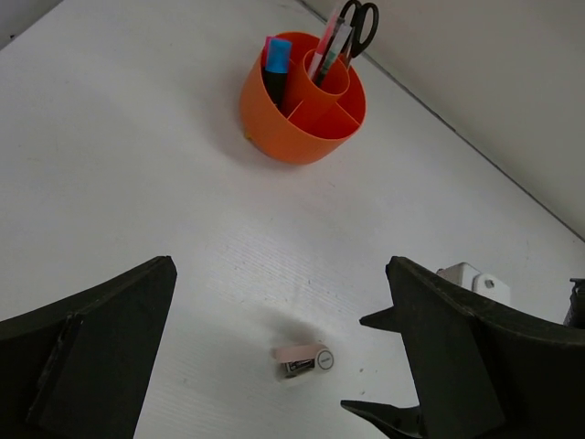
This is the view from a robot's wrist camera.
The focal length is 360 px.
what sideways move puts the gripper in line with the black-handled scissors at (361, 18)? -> Right by 0.088 metres.
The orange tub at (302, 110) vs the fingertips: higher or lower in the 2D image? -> Higher.
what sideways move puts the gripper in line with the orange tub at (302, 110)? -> Right by 0.015 metres.
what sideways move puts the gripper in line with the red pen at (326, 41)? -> Right by 0.042 metres.
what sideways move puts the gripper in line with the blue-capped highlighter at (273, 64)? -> Left by 0.017 metres.
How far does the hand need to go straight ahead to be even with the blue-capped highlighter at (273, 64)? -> ~0.301 metres.
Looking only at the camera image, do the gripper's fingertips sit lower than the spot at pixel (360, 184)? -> Yes.
